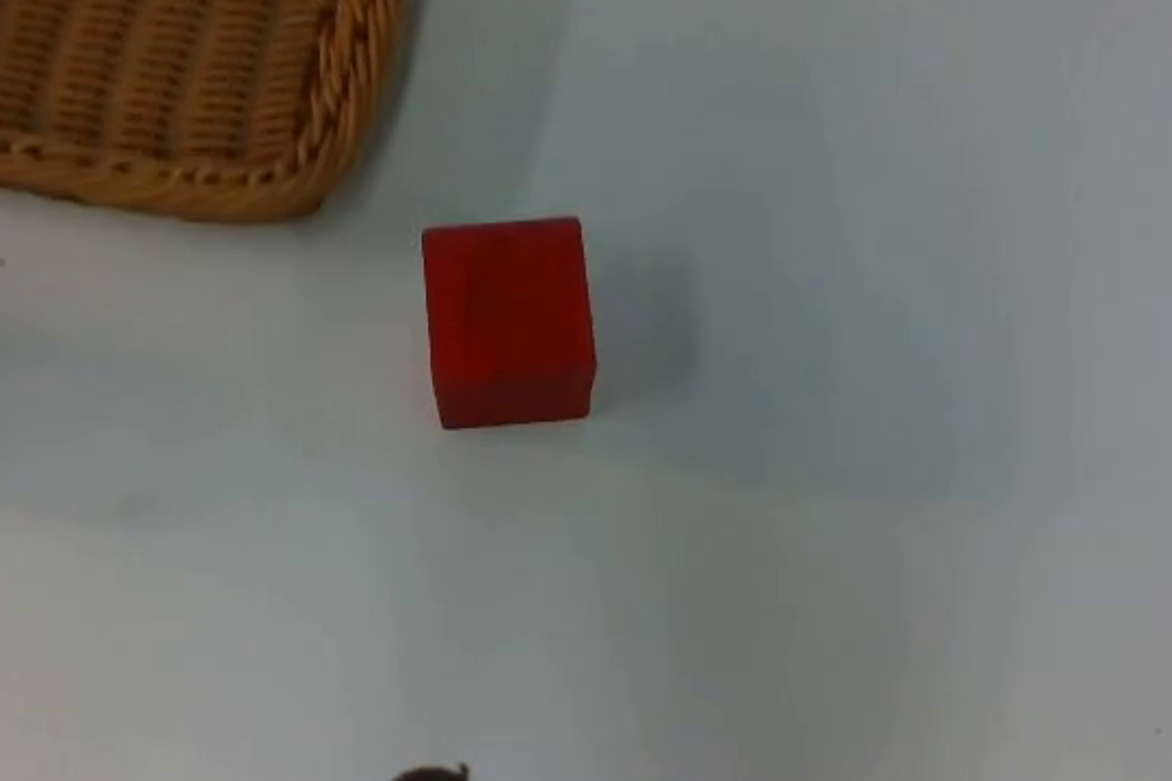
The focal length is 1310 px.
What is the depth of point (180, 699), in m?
0.404
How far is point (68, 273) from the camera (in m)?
0.445
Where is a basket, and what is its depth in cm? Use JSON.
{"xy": [165, 141], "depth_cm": 44.7}
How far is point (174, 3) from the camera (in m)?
0.463
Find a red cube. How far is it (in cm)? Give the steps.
Location: (511, 321)
Edges: (503, 224), (518, 422)
Apparent size = √((518 - 503)² + (422 - 224)²) = 199 px
Real size ≈ 6.2 cm
Distance from the camera = focal length × real size / apparent size = 1310 × 6.2 / 199 = 40.8 cm
